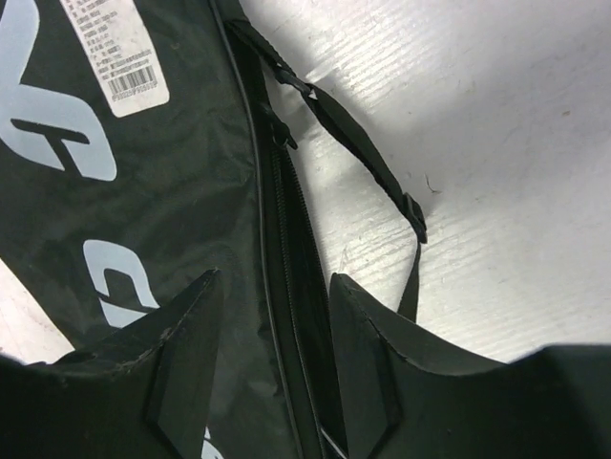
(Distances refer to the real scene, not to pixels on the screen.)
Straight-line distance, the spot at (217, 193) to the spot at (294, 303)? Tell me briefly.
roughly 62 millimetres

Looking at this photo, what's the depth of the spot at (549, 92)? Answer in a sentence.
Its depth is about 152 millimetres.

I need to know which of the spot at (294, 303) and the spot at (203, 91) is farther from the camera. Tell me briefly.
the spot at (294, 303)

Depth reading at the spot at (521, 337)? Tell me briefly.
Roughly 191 millimetres from the viewpoint.

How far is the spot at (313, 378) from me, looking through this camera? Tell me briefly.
208 millimetres from the camera.

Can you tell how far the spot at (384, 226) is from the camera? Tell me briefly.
Roughly 191 millimetres from the viewpoint.

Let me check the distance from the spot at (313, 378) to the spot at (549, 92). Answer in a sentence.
My estimate is 160 millimetres.

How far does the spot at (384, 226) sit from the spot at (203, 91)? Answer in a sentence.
I get 97 millimetres.

